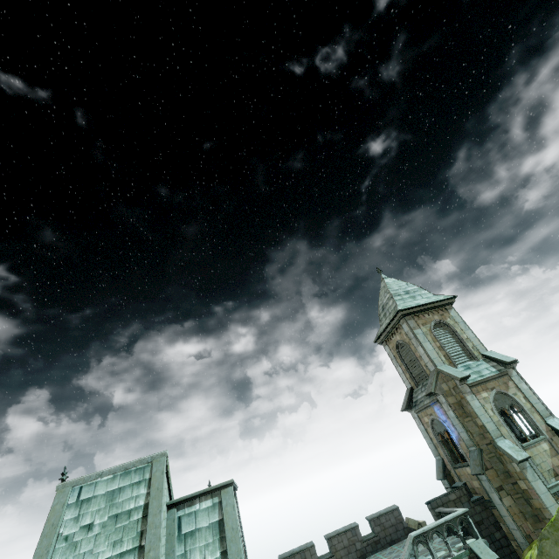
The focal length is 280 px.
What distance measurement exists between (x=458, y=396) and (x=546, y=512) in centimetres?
630

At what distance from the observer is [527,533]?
48.7 ft

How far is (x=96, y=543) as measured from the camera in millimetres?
12945

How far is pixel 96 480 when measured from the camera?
15.3 m

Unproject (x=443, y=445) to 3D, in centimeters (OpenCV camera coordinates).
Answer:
(1184, 1203, 2020)

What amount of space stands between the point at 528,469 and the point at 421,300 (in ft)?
40.2

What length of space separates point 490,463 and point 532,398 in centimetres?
547

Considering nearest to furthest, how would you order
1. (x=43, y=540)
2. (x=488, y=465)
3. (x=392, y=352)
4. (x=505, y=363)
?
1. (x=43, y=540)
2. (x=488, y=465)
3. (x=505, y=363)
4. (x=392, y=352)

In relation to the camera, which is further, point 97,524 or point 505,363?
point 505,363

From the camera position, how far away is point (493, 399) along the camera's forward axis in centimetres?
1827

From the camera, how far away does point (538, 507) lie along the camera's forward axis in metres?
14.9

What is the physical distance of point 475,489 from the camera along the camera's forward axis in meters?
17.9

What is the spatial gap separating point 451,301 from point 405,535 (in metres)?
17.2

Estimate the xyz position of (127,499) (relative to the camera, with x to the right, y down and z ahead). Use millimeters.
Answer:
(-7845, 11372, 14469)

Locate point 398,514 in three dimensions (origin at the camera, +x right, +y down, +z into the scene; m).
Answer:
(8.22, 16.24, 19.28)

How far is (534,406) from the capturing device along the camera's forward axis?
59.7 ft

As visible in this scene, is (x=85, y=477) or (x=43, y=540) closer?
(x=43, y=540)

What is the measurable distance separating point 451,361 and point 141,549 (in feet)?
70.3

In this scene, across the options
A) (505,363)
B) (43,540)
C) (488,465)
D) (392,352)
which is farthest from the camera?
(392,352)

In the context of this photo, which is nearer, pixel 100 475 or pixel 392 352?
pixel 100 475

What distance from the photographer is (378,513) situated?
63.9 ft

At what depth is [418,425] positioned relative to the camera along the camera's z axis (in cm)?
2223

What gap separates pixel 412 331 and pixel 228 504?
1701 cm
